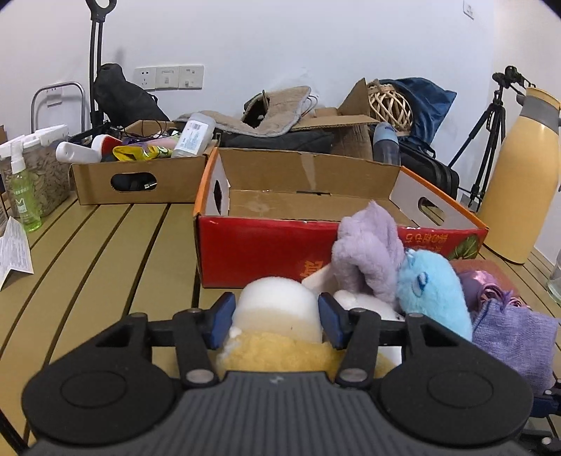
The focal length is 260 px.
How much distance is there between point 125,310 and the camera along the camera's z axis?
7.31 inches

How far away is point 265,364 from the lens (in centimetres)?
10.5

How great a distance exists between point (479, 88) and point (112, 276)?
1569 millimetres

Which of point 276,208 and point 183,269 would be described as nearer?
point 183,269

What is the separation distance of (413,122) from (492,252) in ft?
1.985

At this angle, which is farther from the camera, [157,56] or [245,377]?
[157,56]

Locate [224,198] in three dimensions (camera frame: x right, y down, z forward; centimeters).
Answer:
(-7.0, -5.0, 33.5)

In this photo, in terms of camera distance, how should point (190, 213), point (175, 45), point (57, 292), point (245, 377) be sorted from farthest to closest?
point (175, 45) > point (190, 213) > point (57, 292) > point (245, 377)

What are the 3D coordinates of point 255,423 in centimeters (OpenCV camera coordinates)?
(-0.5, 3.8, 4.4)

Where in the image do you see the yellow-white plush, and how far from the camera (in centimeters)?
(281, 347), 11.3 centimeters

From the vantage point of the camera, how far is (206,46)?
698 millimetres

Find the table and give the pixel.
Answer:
(105, 262)

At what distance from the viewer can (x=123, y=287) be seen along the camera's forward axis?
0.204 metres

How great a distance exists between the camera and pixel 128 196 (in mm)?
332

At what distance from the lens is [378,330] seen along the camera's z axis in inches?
3.32

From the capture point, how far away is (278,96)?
1.980ft

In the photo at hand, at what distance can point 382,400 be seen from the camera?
48 millimetres

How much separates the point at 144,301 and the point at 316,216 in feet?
0.821

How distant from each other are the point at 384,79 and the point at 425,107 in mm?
178
